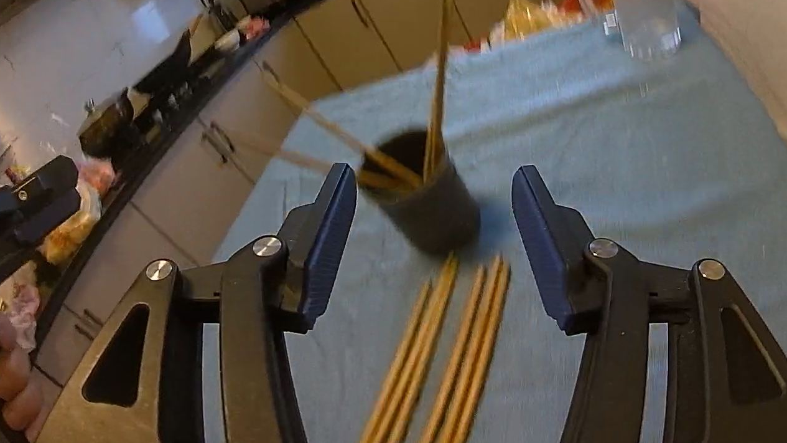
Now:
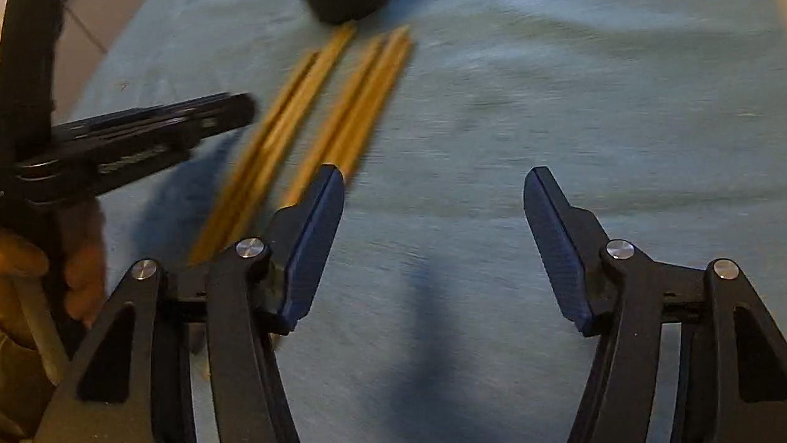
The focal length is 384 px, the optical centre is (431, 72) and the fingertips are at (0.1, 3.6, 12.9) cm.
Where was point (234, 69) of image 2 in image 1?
[359, 300]
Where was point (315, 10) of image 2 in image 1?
[421, 247]
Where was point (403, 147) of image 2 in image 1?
[519, 348]
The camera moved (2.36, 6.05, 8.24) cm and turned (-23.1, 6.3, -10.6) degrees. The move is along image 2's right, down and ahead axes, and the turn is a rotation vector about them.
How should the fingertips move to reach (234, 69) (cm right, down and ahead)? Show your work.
Same point in image 1: (359, 300)
Lens distortion: noticeable, but triangulation still works here
Corrected for the turn = (359, 300) rotated by (23.1, -6.3, 10.6) degrees = (303, 109)
Parallax in x = 303 - 234 = 69 px
Pixels from centre = 303 - 431 = -128 px
Depth = (focal length × move right - pixels from centre × move ahead) / parallax = (384 × 2.36 - (-128) × 8.24) / 69 = (906.24 - (-1054.72)) / 69 = 1960.96 / 69 = 28.4 cm
Right of the camera ≈ -16.1 cm
Down from the camera ≈ -0.3 cm
From the fingertips = (right, down, depth) - fingertips = (-16.1, -0.3, 28.4) - (0.1, 3.6, 12.9) = (-16.2, -3.9, 15.5) cm
Is that point where the fingertips would close? no
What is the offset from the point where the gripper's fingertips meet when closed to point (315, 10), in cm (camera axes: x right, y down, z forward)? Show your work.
Same point in image 1: (421, 247)
Lens distortion: too large to triangulate
Estimated depth ≈ 26.8 cm
Right of the camera ≈ -8.4 cm
Down from the camera ≈ -4.5 cm
From the fingertips = (right, down, depth) - fingertips = (-8.4, -4.5, 26.8) - (0.1, 3.6, 12.9) = (-8.5, -8.1, 13.9) cm
Is that point where the fingertips would close? no
